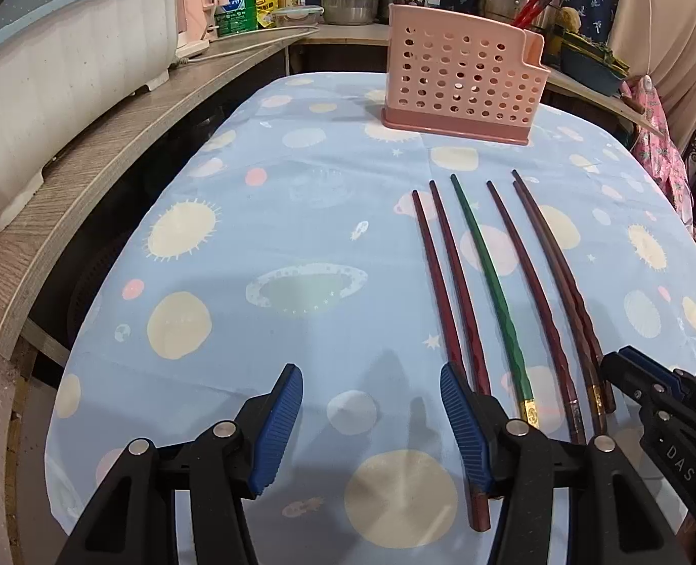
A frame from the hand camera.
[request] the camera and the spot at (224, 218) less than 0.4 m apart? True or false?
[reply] true
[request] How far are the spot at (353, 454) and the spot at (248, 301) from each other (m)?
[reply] The distance is about 0.108 m.
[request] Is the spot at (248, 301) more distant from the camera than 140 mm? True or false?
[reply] true
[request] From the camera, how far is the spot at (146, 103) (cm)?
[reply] I'd estimate 27.4 cm.
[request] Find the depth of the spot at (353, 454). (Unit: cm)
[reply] Approximately 13.4 cm.
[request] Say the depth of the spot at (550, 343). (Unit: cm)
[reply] Close to 16.2 cm.
